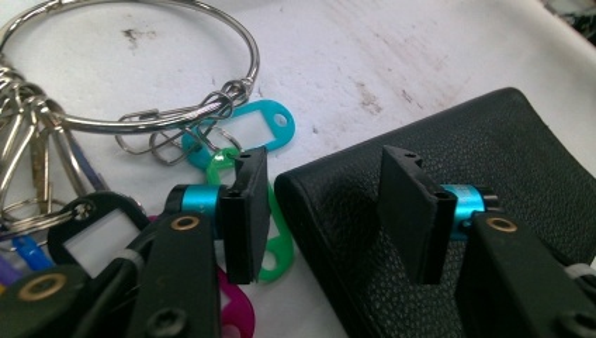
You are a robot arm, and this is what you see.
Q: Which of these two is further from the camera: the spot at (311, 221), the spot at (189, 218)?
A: spot at (311, 221)
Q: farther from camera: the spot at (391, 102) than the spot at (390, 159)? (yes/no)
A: Yes.
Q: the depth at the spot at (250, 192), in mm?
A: 73
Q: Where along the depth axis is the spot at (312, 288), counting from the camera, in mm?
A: 105
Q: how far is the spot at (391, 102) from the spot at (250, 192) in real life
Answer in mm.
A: 126
